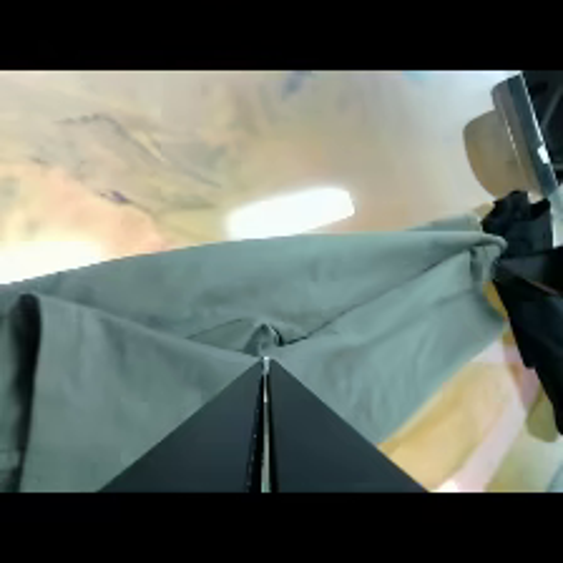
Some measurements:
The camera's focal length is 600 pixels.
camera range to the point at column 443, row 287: 66.5 cm
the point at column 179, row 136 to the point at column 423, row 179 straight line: 37.0 cm
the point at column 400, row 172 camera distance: 67.9 cm
